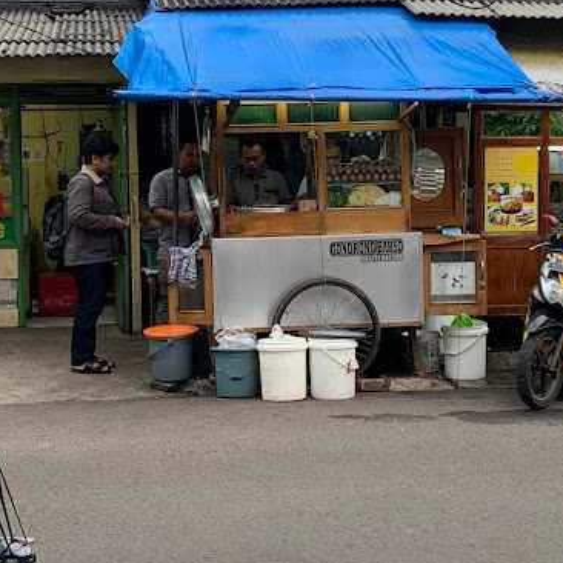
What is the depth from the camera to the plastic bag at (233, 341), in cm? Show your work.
Edge pixels: (215, 339), (257, 340)
Physical size across the view ≈ 33.4 cm
Size in the image = √((257 - 215)² + (340 - 339)²) = 42 px
Focal length ≈ 1280 px
Distance = focal length · physical size / size in the image = 1280 · 33.4 / 42 = 1017.9 cm
